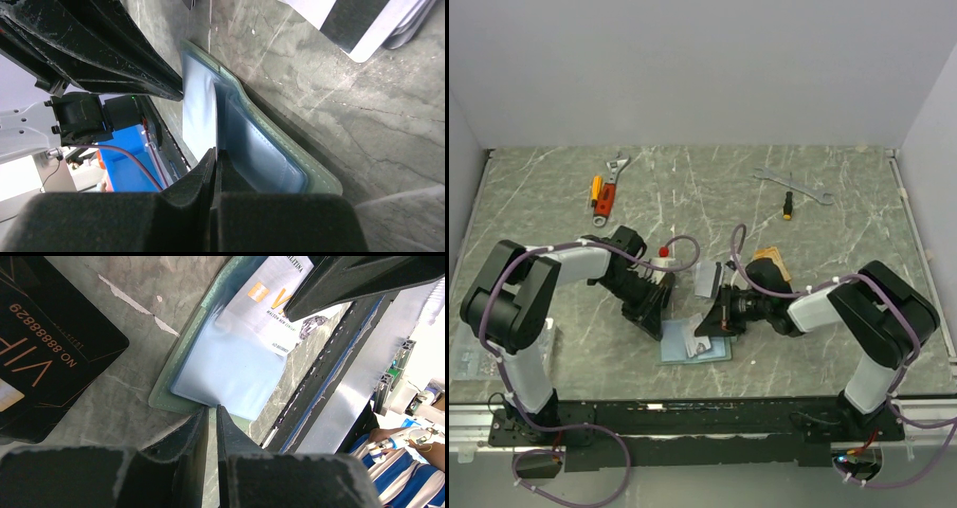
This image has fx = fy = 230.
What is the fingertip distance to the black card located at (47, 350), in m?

roughly 0.095 m

